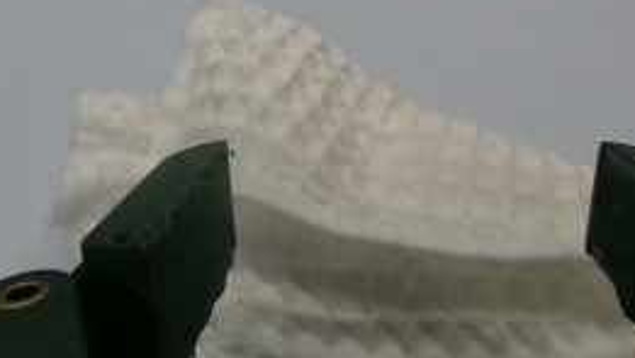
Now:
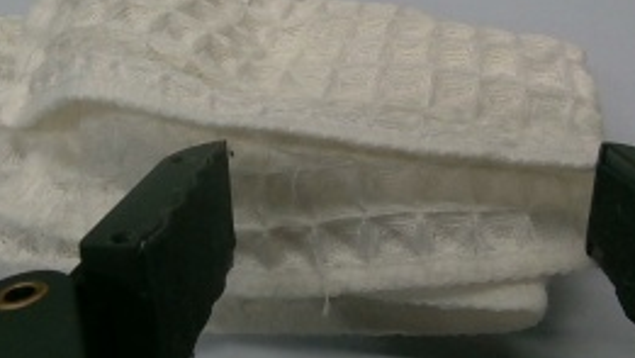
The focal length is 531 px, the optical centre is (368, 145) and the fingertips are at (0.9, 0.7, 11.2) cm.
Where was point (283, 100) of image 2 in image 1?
[390, 211]
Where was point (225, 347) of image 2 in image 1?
out of view
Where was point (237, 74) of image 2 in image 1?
[351, 182]
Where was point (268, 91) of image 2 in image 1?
[377, 201]
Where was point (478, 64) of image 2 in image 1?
[549, 192]
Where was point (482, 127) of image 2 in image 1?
[556, 241]
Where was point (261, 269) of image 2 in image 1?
[363, 353]
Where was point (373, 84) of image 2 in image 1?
[463, 202]
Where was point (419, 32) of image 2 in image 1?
[498, 155]
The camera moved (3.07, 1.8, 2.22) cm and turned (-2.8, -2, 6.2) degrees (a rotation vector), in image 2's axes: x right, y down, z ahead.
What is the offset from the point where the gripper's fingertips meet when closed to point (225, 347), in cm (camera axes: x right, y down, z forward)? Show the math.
Match in image 1: out of view, so can't triangulate
Depth ≈ 12.4 cm
Right of the camera = (x − centre x) × depth / focal length = (225 − 368) × 12.4 / 531 = -3.3 cm
Down from the camera = (y − centre y) × depth / focal length = (347 − 145) × 12.4 / 531 = 4.7 cm
Offset = (right, down, depth) − fingertips = (-3.3, 4.7, 12.4) − (0.9, 0.7, 11.2) = (-4.2, 4.0, 1.2) cm
Is that point where the fingertips would close? no
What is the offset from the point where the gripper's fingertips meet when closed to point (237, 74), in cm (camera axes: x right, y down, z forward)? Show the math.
Match in image 1: (351, 182)
Lens distortion: small
With the camera's turn undone = (351, 182) rotated by (2.8, 2, -6.2) degrees = (372, 157)
Shift in x = 372 − 237 = 135 px
Pixels from centre = 372 − 368 = 4 px
Depth = (focal length × move right − pixels from centre × move ahead) / shift = (531 × 3.07 − 4 × 2.22) / 135 = (1630.17 − 8.88) / 135 = 1621.29 / 135 = 12.0 cm
Right of the camera = (x − centre x) × depth / focal length = (237 − 368) × 12.0 / 531 = -3.0 cm
Down from the camera = (y − centre y) × depth / focal length = (74 − 145) × 12.0 / 531 = -1.6 cm
Offset = (right, down, depth) − fingertips = (-3.0, -1.6, 12.0) − (0.9, 0.7, 11.2) = (-3.9, -2.3, 0.8) cm
Is that point where the fingertips would close? no
